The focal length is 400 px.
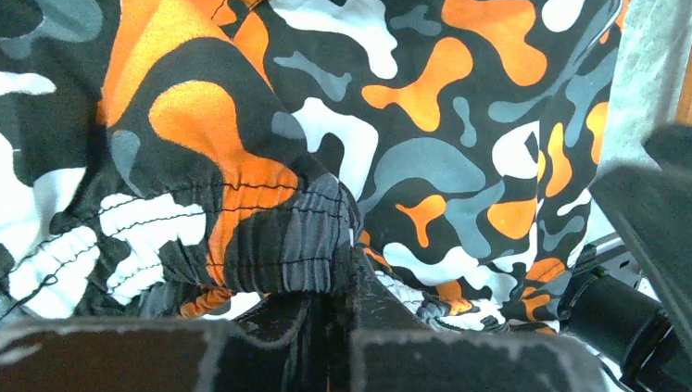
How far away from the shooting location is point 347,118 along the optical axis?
0.170m

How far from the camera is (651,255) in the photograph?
0.372ft

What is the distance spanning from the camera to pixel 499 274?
23.1 centimetres

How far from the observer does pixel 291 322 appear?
0.080m

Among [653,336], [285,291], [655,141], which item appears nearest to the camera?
[285,291]

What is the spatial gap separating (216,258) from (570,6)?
0.507 feet

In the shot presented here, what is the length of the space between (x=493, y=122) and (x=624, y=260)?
0.289 meters

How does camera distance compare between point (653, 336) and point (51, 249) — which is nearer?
point (51, 249)

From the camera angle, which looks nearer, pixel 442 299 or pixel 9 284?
pixel 9 284

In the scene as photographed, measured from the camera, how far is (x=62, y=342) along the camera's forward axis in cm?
3.4

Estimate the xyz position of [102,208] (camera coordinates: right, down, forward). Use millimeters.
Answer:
(-73, 4, 122)

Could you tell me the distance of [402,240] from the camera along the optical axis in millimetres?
207

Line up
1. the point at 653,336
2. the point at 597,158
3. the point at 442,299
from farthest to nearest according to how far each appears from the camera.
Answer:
the point at 653,336
the point at 597,158
the point at 442,299

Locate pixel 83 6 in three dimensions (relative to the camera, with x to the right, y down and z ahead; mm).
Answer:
(-75, -55, 118)

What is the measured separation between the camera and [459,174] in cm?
19.6

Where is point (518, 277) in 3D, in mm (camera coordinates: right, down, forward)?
(104, 49, 235)

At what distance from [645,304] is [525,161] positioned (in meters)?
0.209

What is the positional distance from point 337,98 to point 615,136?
0.257 metres

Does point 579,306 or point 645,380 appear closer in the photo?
point 645,380

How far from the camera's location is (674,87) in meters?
0.318

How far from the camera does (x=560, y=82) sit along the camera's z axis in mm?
171

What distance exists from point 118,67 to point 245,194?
0.051m

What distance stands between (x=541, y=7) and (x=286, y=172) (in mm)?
117
